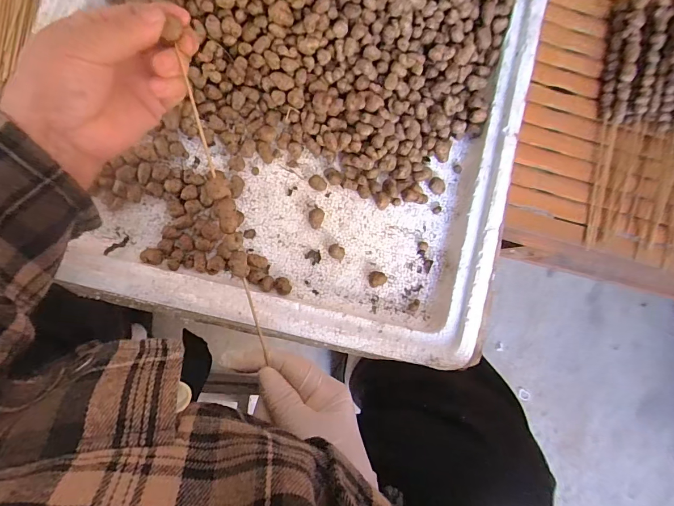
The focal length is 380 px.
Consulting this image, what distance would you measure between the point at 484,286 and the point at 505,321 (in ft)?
1.660

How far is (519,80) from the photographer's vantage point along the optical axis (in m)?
0.372

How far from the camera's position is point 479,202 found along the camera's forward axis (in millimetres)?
366

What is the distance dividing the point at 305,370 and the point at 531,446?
0.739 feet

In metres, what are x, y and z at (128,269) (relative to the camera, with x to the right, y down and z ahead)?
(-0.183, 0.015, 0.334)

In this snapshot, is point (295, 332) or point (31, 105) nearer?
point (31, 105)

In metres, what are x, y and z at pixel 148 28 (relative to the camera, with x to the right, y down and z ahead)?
(-0.112, -0.134, 0.226)

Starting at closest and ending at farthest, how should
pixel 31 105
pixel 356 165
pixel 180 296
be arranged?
pixel 31 105 < pixel 180 296 < pixel 356 165

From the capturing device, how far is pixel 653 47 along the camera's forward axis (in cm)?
42.1

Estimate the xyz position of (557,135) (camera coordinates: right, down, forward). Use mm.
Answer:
(255, -135, 439)

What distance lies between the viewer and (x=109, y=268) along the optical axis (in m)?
0.332

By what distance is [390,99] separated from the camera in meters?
0.374

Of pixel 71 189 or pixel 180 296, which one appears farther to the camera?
pixel 180 296

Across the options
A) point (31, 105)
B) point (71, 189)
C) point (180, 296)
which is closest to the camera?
point (31, 105)

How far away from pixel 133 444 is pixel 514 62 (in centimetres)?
43.2

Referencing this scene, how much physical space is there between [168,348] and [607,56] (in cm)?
54.2

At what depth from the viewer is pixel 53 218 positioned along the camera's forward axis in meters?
0.236

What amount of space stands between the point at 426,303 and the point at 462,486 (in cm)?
19.7

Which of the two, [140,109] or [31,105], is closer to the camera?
[31,105]

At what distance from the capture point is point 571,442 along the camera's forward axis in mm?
842

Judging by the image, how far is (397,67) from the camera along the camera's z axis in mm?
356

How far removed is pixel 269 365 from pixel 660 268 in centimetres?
46.3

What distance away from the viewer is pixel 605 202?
0.430 m
